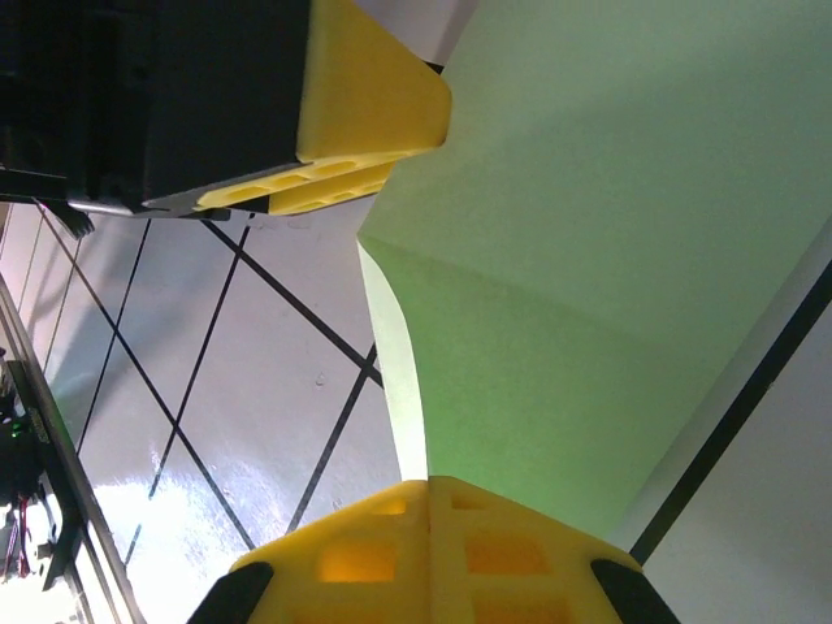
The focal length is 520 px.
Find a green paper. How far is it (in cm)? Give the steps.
Position in the image: (625, 194)
Opposite edges: (442, 147), (760, 314)
Size in pixels = √((760 - 442)² + (314 - 147)²) = 359 px
Physical size ≈ 8.4 cm
Depth = focal length · physical size / size in pixels = 520 · 8.4 / 359 = 12.2 cm
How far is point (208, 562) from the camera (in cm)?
23.8
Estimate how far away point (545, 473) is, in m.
0.132
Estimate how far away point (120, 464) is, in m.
0.306
